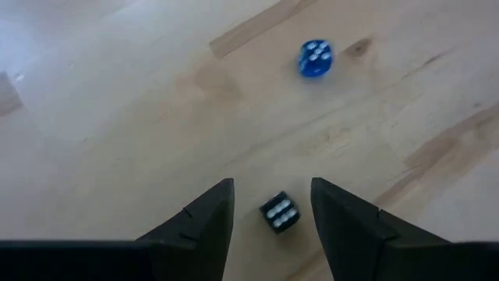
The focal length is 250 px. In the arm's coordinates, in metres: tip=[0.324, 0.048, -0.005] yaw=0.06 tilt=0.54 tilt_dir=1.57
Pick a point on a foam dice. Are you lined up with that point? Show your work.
Foam dice: at (279, 209)
Going straight down, the gripper lands at: (271, 187)
Offset right in the picture ~ 0.002 m
Offset up in the picture ~ -0.010 m
Picture right, in the arm's axes = (cos(yaw), sin(yaw)) = (cos(0.06), sin(0.06)) = (0.998, 0.060)
Picture up, in the arm's axes = (-sin(yaw), cos(yaw)) = (-0.060, 0.998)
Move = offset right * picture right + offset up * picture up = 0.002 * (0.998, 0.060) + (-0.010) * (-0.060, 0.998) = (0.003, -0.010) m
Target = tip + move = (0.324, 0.048) + (0.003, -0.010) = (0.327, 0.038) m
Distance to move = sqrt(0.003**2 + (-0.010)**2) = 0.010 m
Lined up (within 0.02 m)? 0.010 < 0.02, so yes
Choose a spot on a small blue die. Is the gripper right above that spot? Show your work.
Small blue die: at (316, 58)
Going straight down, the gripper lands at: (271, 187)
Offset right in the picture ~ 0.022 m
Offset up in the picture ~ 0.060 m
Picture right, in the arm's axes = (cos(yaw), sin(yaw)) = (cos(0.06), sin(0.06)) = (0.998, 0.060)
Picture up, in the arm's axes = (-sin(yaw), cos(yaw)) = (-0.060, 0.998)
Move = offset right * picture right + offset up * picture up = 0.022 * (0.998, 0.060) + 0.060 * (-0.060, 0.998) = (0.018, 0.061) m
Target = tip + move = (0.324, 0.048) + (0.018, 0.061) = (0.342, 0.109) m
Distance to move = sqrt(0.018**2 + 0.061**2) = 0.064 m
Lined up (within 0.02 m)? 0.064 >= 0.02, so no
